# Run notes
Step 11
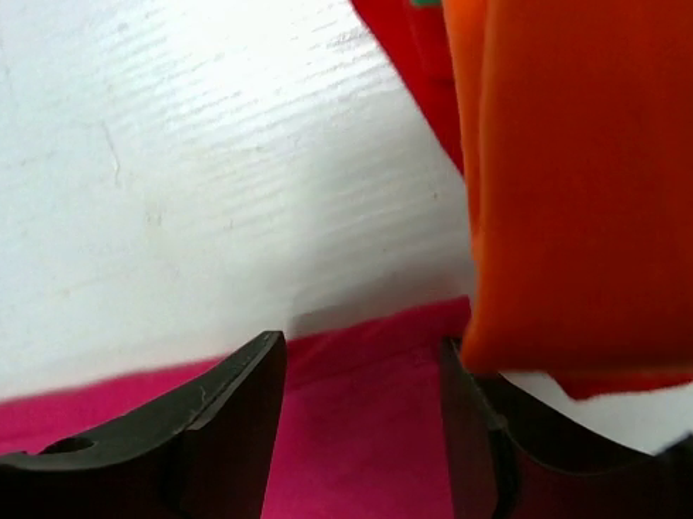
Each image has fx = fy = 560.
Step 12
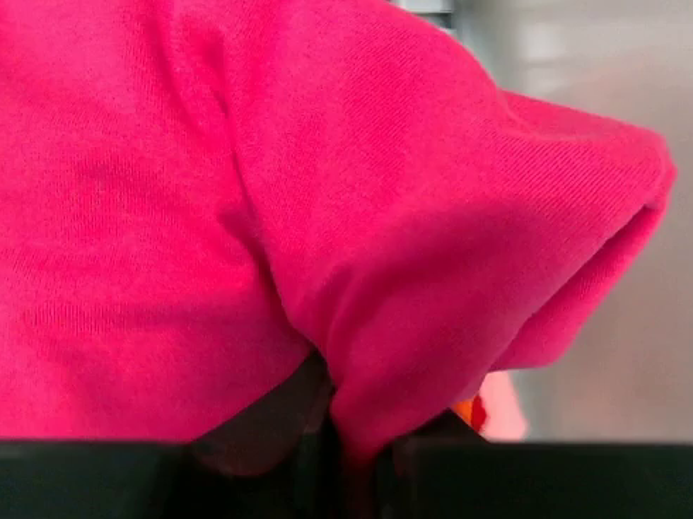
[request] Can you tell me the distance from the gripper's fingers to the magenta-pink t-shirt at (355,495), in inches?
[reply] 2.3 inches
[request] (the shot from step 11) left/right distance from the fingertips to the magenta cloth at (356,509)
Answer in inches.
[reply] left 0.1 inches
